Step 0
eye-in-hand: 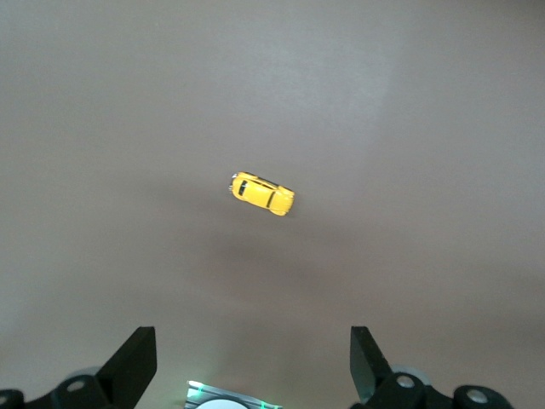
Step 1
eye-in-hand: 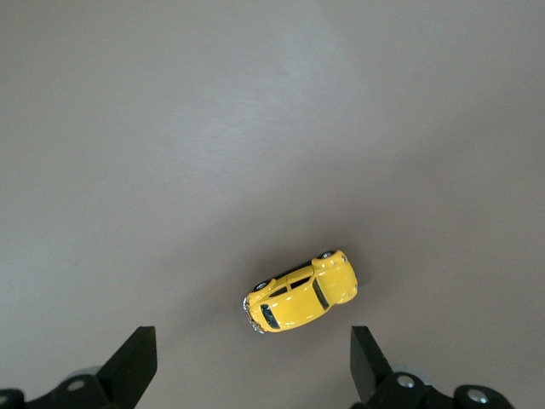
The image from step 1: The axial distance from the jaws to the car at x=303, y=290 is 122 millimetres.
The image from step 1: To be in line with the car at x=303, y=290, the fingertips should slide 35 millimetres to the right.
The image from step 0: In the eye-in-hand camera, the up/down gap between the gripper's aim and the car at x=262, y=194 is 51 millimetres up.
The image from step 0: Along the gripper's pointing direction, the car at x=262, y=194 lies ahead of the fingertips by 380 millimetres.
